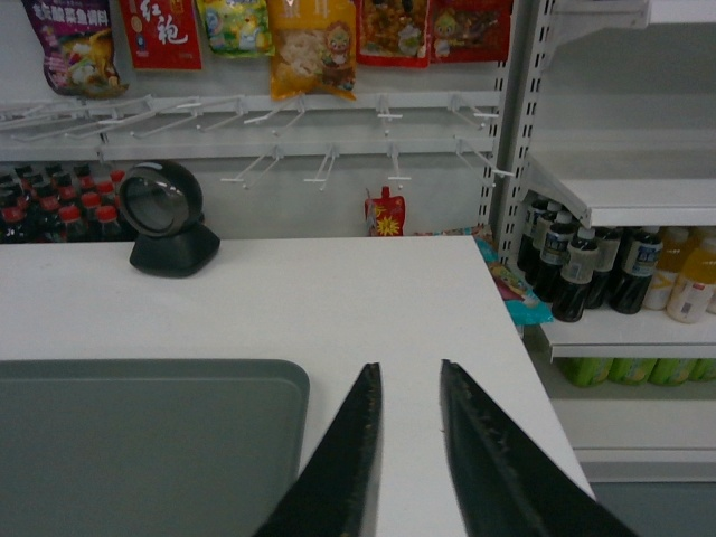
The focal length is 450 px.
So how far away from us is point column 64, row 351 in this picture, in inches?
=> 17.4 in
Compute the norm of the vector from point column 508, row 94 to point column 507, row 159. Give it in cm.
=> 14.4 cm
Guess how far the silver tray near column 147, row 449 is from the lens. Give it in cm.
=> 34.1 cm
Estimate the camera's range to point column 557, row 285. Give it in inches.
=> 38.1 in
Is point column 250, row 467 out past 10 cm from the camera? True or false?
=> true
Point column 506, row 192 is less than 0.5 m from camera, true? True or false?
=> false
